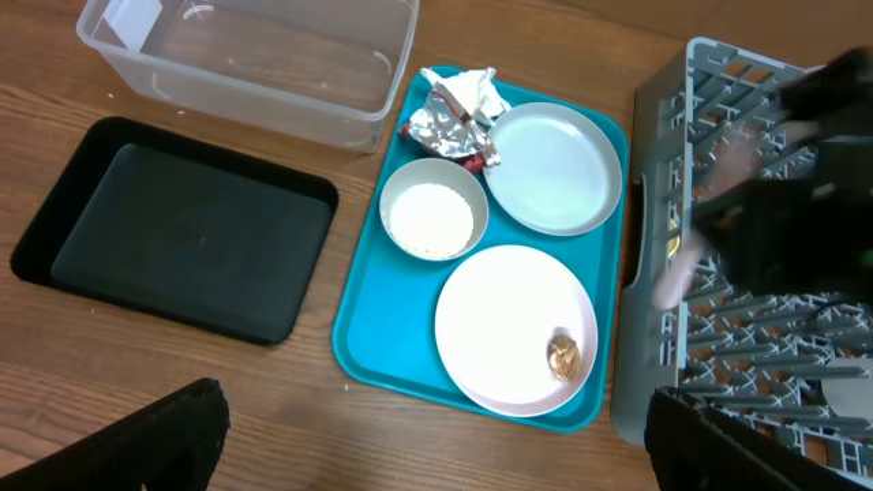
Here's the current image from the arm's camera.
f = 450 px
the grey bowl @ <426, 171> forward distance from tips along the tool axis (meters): 0.43
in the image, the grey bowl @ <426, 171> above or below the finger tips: above
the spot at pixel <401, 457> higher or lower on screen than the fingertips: lower
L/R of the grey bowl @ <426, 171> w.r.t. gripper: left
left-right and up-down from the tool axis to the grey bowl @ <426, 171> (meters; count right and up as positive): (-0.01, -0.08)
